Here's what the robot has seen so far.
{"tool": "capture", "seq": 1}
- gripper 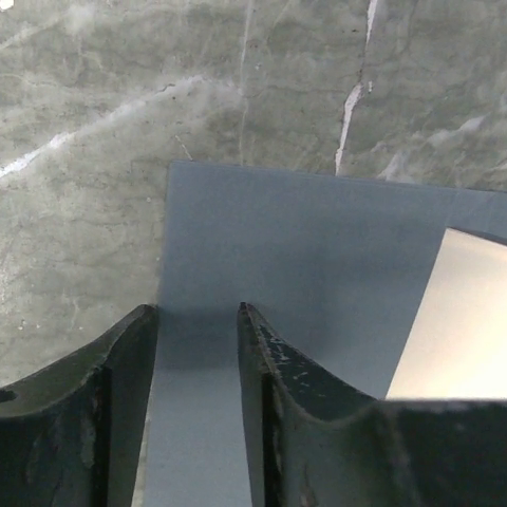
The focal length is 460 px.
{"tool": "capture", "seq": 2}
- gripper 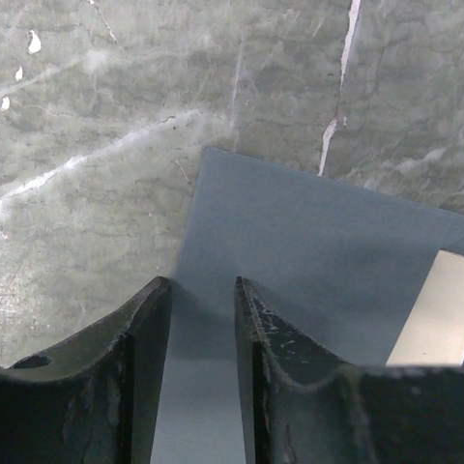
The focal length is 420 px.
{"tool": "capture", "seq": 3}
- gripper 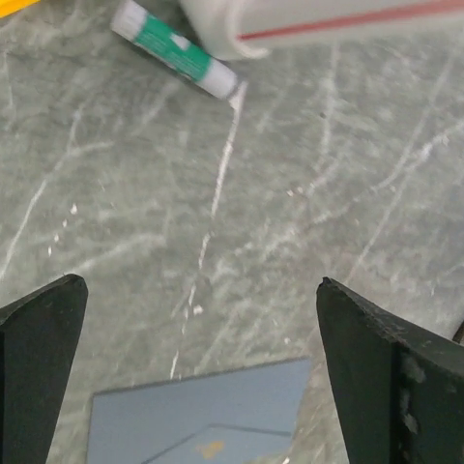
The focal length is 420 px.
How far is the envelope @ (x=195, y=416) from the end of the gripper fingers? 26.0 centimetres
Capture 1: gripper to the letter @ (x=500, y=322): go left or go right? right
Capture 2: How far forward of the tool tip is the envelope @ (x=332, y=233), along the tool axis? 1.7 centimetres
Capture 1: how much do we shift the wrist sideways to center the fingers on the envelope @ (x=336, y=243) right 4.7 centimetres
